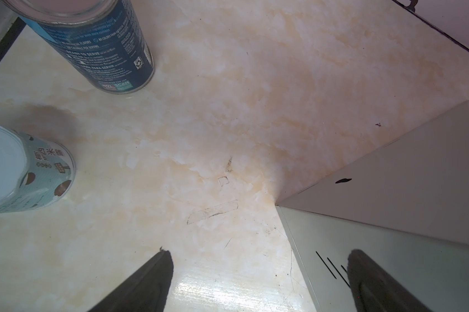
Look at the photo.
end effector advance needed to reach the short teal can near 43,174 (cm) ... 9
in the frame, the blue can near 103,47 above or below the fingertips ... above
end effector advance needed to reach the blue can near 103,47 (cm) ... 14
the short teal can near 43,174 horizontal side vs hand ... left
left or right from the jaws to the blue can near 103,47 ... left
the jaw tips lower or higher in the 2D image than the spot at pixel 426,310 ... higher
